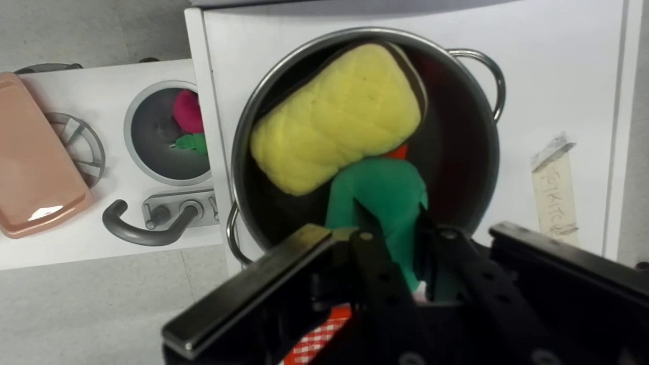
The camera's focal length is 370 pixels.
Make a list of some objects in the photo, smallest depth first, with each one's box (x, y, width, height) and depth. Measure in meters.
- yellow plush corn: [250, 43, 177, 153], 0.151 m
- toy kitchen sink: [0, 60, 222, 210], 0.587 m

